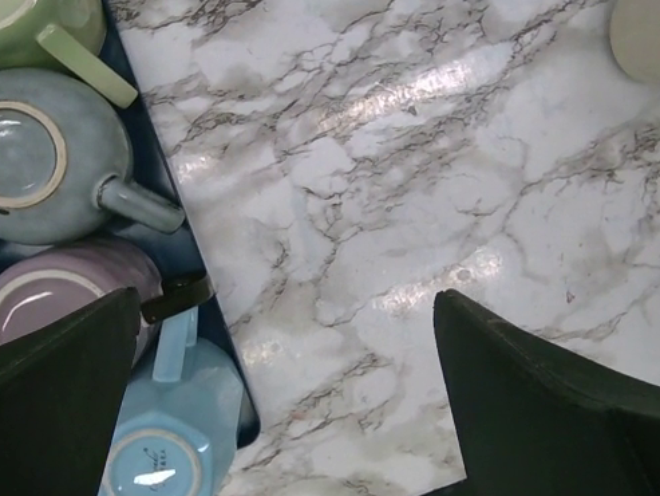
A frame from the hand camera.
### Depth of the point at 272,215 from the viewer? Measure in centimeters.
36.0 cm

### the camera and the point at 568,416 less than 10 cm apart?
yes

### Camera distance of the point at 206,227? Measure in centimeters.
35.4 cm

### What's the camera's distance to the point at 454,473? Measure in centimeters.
40.3 cm

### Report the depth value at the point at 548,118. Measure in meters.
0.383 m

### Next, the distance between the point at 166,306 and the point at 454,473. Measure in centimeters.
25.7 cm

